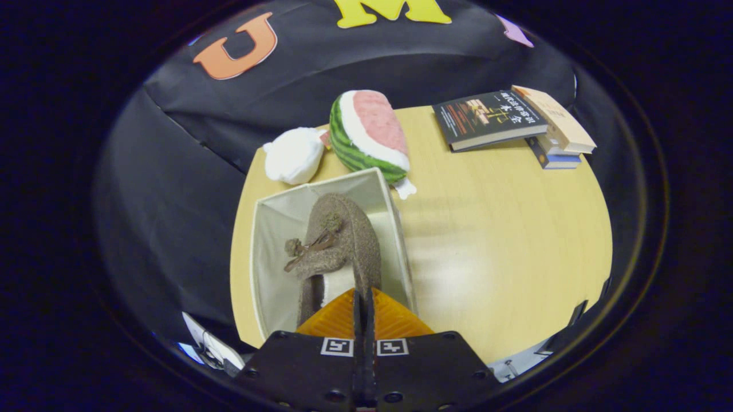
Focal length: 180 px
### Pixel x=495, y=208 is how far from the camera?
0.308m

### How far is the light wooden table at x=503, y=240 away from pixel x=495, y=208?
0.076m

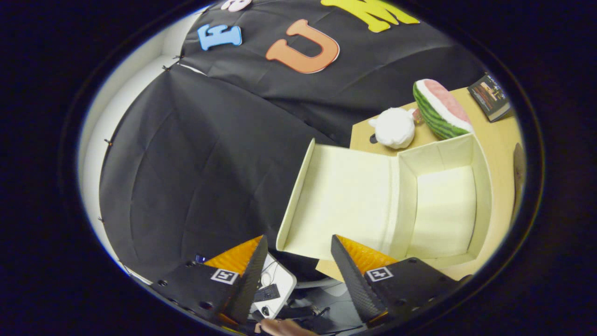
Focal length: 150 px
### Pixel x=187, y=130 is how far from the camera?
0.616m

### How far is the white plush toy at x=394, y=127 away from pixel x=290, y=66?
0.587m

